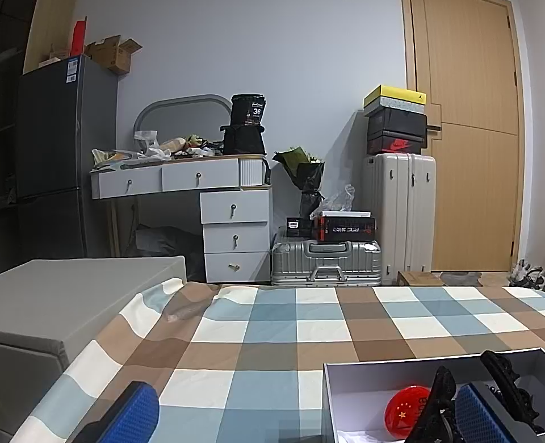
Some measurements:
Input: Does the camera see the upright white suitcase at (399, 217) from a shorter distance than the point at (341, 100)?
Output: Yes.
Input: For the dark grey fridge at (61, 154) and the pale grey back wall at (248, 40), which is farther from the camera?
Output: The pale grey back wall.
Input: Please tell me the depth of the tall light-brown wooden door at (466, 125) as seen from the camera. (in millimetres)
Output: 2032 millimetres.
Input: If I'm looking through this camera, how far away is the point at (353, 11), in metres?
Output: 1.976 metres.
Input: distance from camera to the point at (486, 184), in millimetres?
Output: 2070 millimetres.
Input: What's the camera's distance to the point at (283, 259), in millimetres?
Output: 1474 millimetres.
